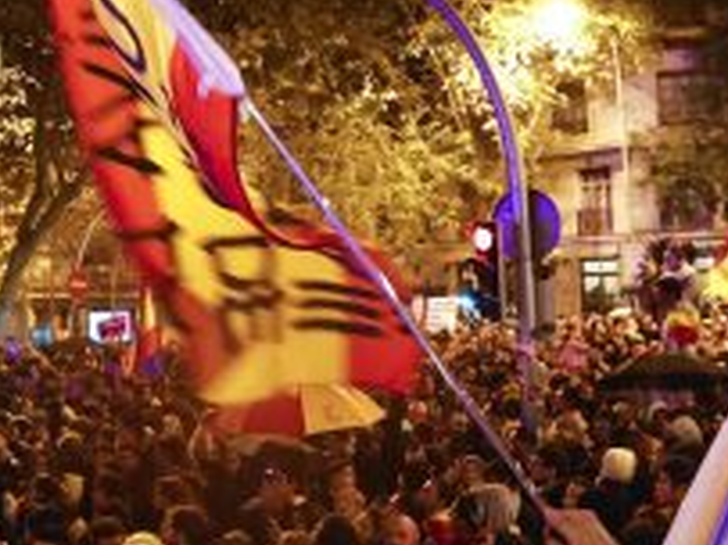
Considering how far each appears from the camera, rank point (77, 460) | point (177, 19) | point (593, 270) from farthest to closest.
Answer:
point (593, 270) > point (77, 460) > point (177, 19)

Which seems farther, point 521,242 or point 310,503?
point 521,242

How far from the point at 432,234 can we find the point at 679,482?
2507 cm

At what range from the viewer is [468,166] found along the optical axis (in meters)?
33.0

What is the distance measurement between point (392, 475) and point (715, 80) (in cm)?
3307

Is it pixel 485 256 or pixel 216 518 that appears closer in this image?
pixel 216 518

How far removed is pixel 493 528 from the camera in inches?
336

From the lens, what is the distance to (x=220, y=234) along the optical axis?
606 centimetres

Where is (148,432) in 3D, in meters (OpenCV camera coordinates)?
(-1.94, 1.44, 14.00)

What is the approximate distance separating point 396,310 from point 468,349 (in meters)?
17.6

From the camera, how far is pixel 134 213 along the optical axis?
19.7 ft

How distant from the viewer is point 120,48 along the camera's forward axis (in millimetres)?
5953

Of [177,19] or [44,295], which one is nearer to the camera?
[177,19]

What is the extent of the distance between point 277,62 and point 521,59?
4.94 meters

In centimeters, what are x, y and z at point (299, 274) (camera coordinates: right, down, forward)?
(-25, 1, 615)

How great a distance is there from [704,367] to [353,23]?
52.7 ft

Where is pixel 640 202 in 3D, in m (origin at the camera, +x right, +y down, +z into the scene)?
(9.57, -2.42, 52.82)

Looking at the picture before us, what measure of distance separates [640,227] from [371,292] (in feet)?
156

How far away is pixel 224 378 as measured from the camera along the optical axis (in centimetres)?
619

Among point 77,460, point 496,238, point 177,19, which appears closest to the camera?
point 177,19

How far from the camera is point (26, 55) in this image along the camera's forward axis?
32157 millimetres

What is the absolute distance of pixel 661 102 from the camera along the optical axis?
50.2m

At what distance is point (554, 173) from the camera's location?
55.7 meters
